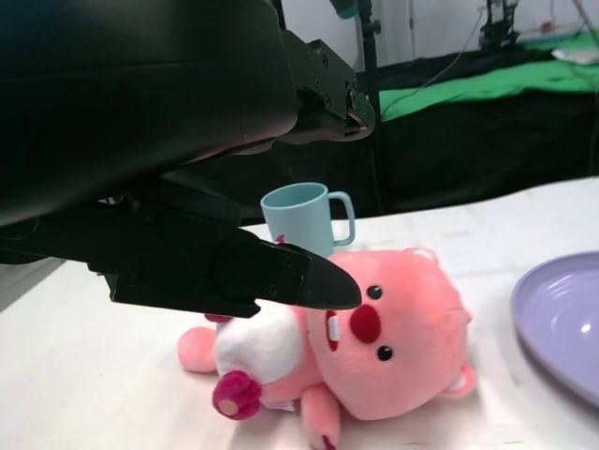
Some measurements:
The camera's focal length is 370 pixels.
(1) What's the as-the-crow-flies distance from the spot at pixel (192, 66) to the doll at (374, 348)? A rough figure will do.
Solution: About 211 millimeters
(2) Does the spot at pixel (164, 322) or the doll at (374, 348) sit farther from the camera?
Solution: The spot at pixel (164, 322)
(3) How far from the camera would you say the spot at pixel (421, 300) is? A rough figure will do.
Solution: About 245 millimeters
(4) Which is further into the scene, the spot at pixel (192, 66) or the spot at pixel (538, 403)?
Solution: The spot at pixel (538, 403)
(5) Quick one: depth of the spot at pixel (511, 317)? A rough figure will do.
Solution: About 341 millimeters
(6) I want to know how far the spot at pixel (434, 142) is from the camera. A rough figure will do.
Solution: About 951 millimeters
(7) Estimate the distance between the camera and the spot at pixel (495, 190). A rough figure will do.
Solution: About 948 millimeters
